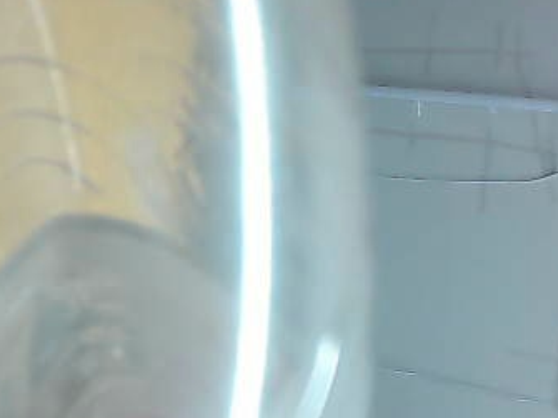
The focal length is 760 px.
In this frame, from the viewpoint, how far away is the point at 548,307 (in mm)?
1742

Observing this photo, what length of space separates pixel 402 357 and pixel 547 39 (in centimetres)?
76.6

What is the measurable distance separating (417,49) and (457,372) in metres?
0.74

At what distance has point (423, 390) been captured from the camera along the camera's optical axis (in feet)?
5.81

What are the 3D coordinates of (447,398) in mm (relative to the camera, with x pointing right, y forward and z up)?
(379, 1764, -432)

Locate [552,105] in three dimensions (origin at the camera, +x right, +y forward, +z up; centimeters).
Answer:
(58.7, 174.9, 22.2)

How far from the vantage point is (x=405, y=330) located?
1777 mm

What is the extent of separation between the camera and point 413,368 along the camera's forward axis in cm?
177.4

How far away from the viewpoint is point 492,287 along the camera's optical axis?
1.76 m

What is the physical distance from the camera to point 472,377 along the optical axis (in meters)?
1.76

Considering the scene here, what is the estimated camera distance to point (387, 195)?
5.869 feet

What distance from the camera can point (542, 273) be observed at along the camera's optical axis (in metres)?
1.75

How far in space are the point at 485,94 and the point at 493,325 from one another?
1.691ft

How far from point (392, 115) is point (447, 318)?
0.48 m

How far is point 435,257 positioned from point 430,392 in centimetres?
30.8

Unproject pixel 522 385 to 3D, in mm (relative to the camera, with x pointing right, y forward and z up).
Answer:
(534, 1747, -393)

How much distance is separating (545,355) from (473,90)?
1.987 ft

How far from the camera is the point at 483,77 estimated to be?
1768mm
